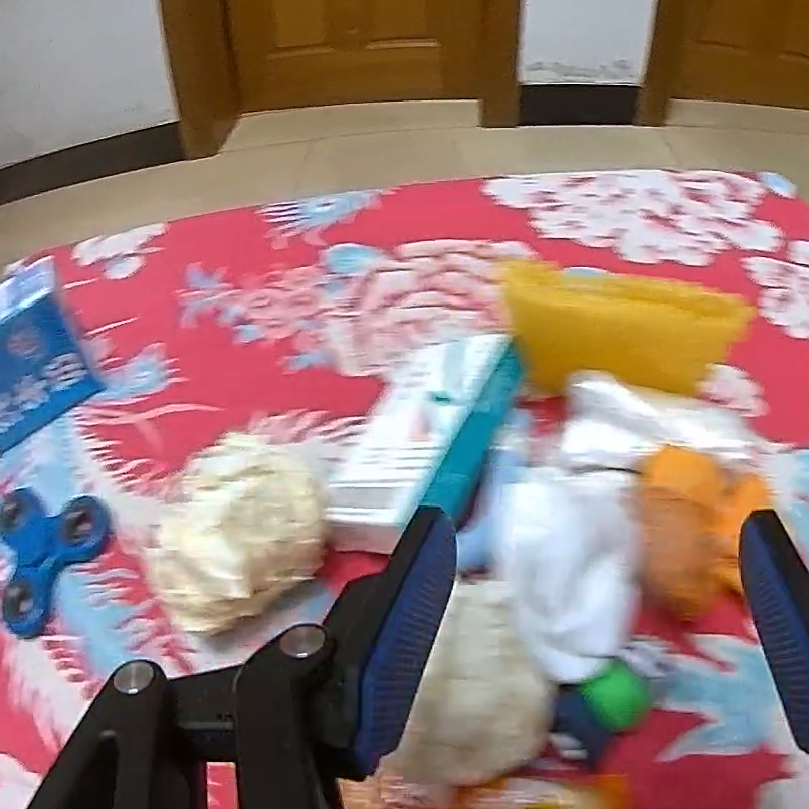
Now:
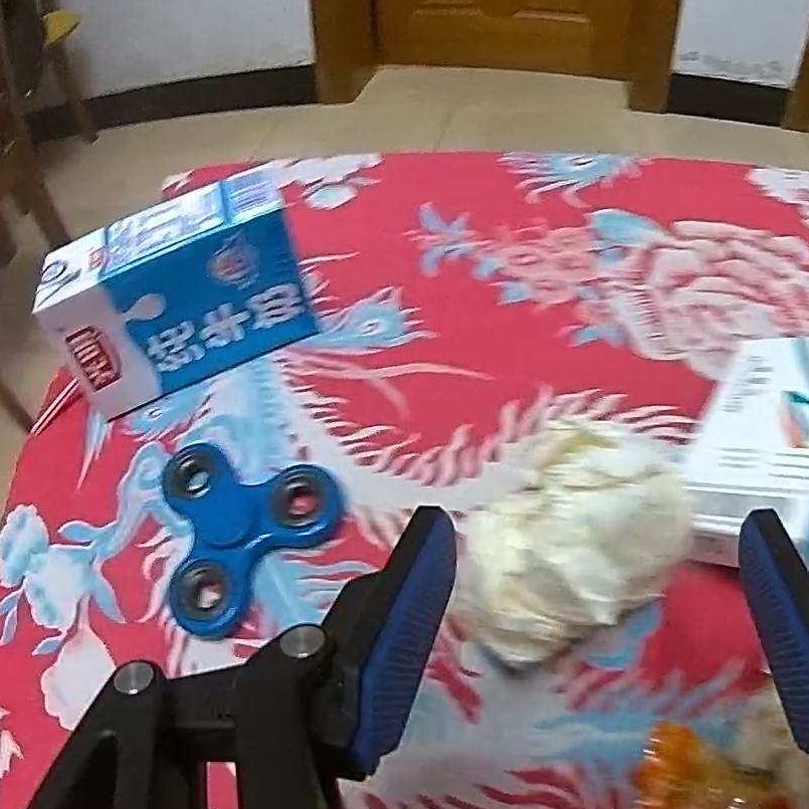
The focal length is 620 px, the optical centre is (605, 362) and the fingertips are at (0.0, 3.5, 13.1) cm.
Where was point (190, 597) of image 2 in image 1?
[13, 607]
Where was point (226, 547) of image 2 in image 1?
[31, 565]
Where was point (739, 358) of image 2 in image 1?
[412, 365]
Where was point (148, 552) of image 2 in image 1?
out of view
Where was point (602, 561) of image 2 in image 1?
[225, 546]
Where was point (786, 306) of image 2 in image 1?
[490, 309]
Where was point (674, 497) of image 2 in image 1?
[286, 492]
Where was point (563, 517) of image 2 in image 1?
[194, 513]
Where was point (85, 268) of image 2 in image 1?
out of view
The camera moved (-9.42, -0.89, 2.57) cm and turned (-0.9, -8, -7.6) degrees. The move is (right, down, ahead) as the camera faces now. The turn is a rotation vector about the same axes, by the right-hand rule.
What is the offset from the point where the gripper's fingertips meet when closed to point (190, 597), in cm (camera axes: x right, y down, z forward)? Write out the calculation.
Same point in image 1: (13, 607)
Lens distortion: too large to triangulate
Depth by eye ≈ 15.0 cm
Right of the camera ≈ -12.9 cm
Down from the camera ≈ 7.3 cm
Offset = (right, down, depth) − fingertips = (-12.9, 7.3, 15.0) − (0.0, 3.5, 13.1) = (-12.9, 3.8, 1.9) cm
Between the fingers? no
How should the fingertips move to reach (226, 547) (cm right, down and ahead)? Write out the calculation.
Same point in image 1: (31, 565)
Lens distortion: too large to triangulate
Depth by eye ≈ 16.2 cm
Right of the camera ≈ -11.9 cm
Down from the camera ≈ 5.8 cm
Offset = (right, down, depth) − fingertips = (-11.9, 5.8, 16.2) − (0.0, 3.5, 13.1) = (-11.9, 2.3, 3.1) cm
Between the fingers? no
